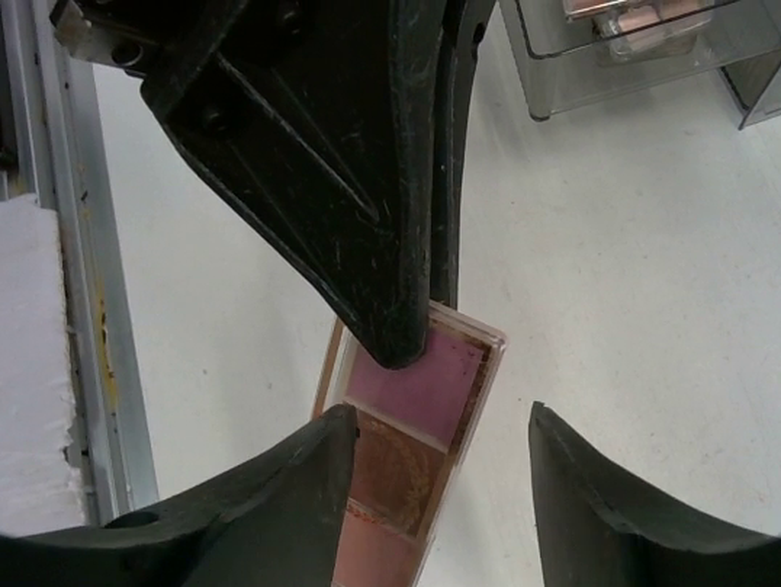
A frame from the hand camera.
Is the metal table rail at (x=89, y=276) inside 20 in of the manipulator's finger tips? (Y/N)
Y

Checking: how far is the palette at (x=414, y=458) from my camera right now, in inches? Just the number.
6.2

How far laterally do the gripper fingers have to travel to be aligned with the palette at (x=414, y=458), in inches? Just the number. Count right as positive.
-0.3

